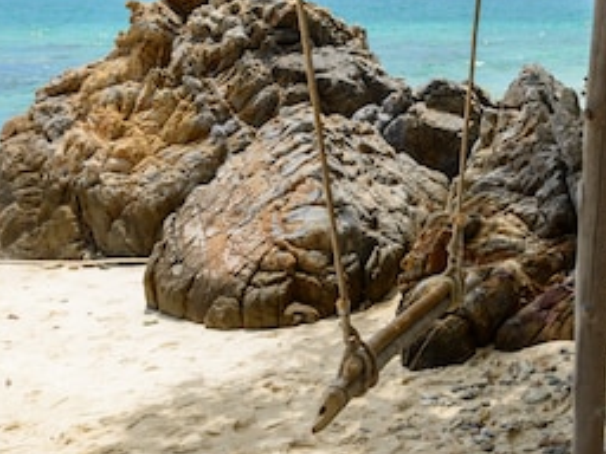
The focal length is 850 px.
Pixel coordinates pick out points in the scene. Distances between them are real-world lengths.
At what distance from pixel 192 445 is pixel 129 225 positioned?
5.41 meters

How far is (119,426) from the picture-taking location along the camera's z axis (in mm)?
5874

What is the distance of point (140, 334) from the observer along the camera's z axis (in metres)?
7.78

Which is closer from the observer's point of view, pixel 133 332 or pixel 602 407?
pixel 602 407

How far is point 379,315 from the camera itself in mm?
7372

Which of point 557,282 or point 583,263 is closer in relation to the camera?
point 583,263

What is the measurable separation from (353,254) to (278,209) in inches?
37.5

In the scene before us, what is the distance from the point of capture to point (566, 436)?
15.1 feet

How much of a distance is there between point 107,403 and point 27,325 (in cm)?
235

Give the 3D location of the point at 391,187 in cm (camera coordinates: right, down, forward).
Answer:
(94, -41, 886)

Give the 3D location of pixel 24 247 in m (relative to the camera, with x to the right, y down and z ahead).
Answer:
(-3.31, 0.25, 10.77)

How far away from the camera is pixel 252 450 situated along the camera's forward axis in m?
5.20

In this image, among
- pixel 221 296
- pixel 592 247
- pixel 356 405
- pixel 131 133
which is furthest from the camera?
pixel 131 133

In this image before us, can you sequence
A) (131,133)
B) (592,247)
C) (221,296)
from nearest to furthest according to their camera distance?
(592,247) → (221,296) → (131,133)

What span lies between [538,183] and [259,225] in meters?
2.69

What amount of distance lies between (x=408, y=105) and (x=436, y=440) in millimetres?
6568

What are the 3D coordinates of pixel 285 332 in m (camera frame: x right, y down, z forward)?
(-0.13, 0.90, 7.35)

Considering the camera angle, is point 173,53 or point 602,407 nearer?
point 602,407

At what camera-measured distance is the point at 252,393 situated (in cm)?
607

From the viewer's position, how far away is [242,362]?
6776 millimetres

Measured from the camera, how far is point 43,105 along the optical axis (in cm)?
1201

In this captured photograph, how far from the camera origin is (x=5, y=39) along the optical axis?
53989 mm

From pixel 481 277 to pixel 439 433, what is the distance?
168 centimetres
